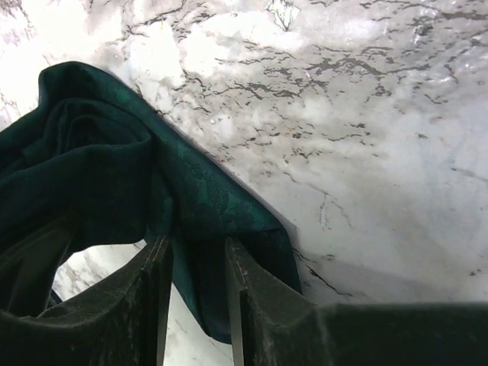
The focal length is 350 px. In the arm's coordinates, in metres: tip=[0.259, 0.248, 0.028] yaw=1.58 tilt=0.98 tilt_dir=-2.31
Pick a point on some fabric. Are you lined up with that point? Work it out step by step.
Fabric: at (95, 154)
Going straight down, the gripper lands at: (208, 241)
Error right in the image: about -0.037 m
Error up in the image: about 0.038 m
Image right, in the arm's axes = (cos(yaw), sin(yaw)) = (cos(1.58), sin(1.58)) = (-0.009, 1.000)
Image up, in the arm's axes = (-sin(yaw), cos(yaw)) = (-1.000, -0.009)
Move = error right * image right + error up * image up = -0.037 * (-0.009, 1.000) + 0.038 * (-1.000, -0.009) = (-0.038, -0.037) m
Target = tip + move = (0.259, 0.248) + (-0.038, -0.037) = (0.221, 0.211) m
Length of the move = sqrt((-0.038)^2 + (-0.037)^2) = 0.053 m
Lined up (within 0.02 m)? 0.053 >= 0.02, so no
